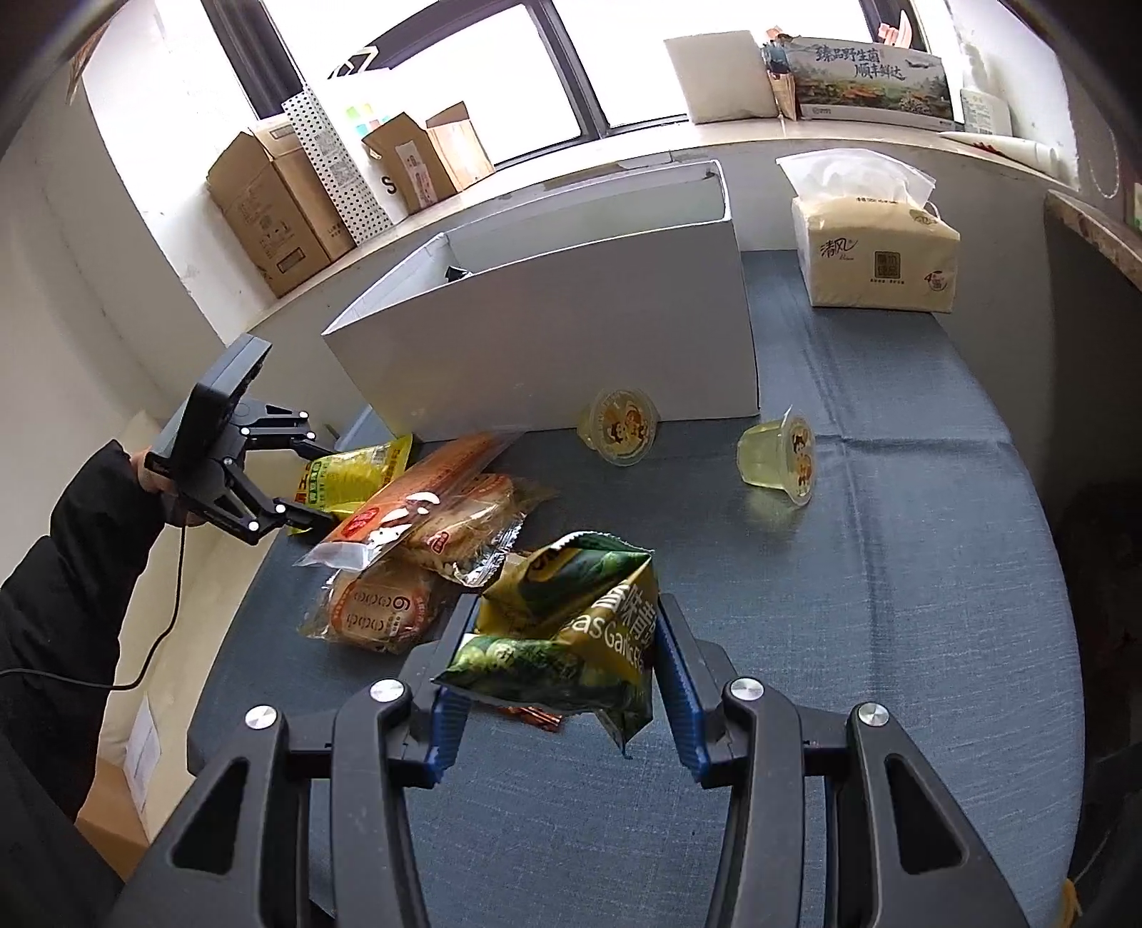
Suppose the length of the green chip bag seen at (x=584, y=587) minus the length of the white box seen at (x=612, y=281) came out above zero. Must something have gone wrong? Yes
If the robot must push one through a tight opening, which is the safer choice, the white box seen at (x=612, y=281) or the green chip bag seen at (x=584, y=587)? The green chip bag
